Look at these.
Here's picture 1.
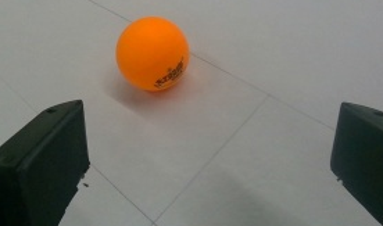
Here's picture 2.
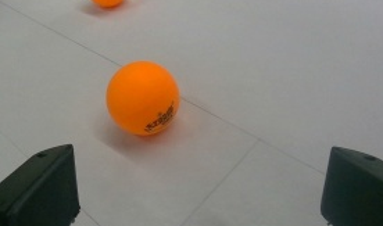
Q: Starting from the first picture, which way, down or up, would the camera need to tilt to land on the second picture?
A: up
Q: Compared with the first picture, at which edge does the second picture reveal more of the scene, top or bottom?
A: top
